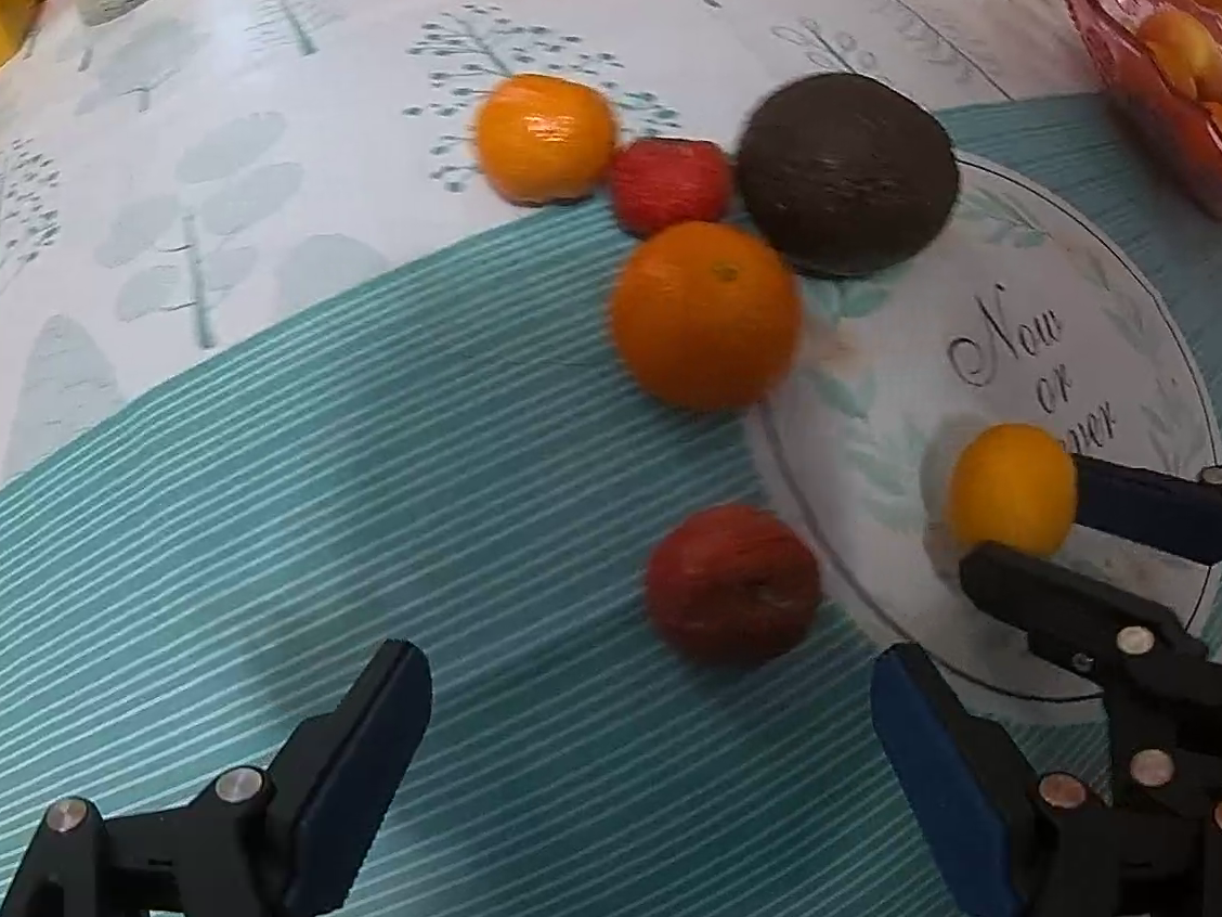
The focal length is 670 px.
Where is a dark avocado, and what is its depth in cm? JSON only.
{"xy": [846, 175], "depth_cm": 14.2}
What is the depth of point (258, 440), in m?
0.15
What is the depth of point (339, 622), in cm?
14.1
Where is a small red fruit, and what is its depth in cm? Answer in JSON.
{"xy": [670, 183], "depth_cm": 15.8}
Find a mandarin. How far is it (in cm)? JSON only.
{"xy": [544, 137], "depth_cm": 15.5}
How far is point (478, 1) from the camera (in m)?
0.22
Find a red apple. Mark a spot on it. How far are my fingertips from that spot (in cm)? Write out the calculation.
Where the fingertips would meet: pixel (641, 650), depth ≈ 13.1 cm
Red apple: pixel (731, 597), depth ≈ 12.6 cm
Ahead = object depth − fingertip depth = 12.6 − 13.1 = -0.5 cm
Right of the fingertips ≈ 1.7 cm
Down from the fingertips ≈ -1.2 cm
Straight-line distance = √(ahead² + right² + down²) = √((-0.5)² + 1.7² + (-1.2)²) = 2.1 cm
